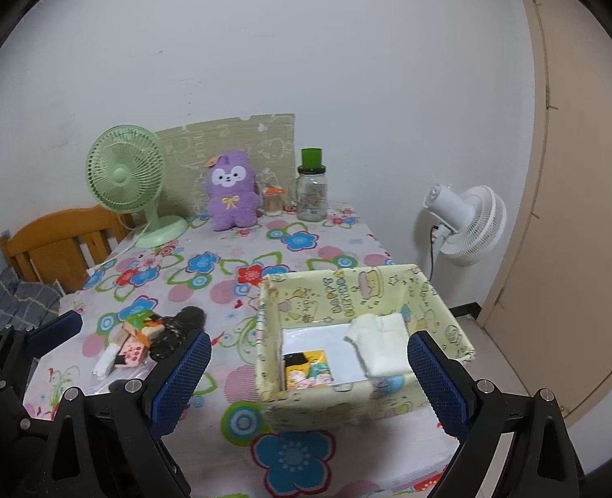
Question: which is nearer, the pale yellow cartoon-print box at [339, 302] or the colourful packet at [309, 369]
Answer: colourful packet

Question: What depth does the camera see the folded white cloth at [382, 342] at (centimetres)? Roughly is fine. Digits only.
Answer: 27

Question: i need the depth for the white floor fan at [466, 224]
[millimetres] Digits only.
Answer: 669

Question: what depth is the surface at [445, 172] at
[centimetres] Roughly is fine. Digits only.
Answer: 79

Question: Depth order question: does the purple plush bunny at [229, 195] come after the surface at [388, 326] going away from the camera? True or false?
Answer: True.

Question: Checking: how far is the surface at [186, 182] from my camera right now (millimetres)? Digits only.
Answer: 690

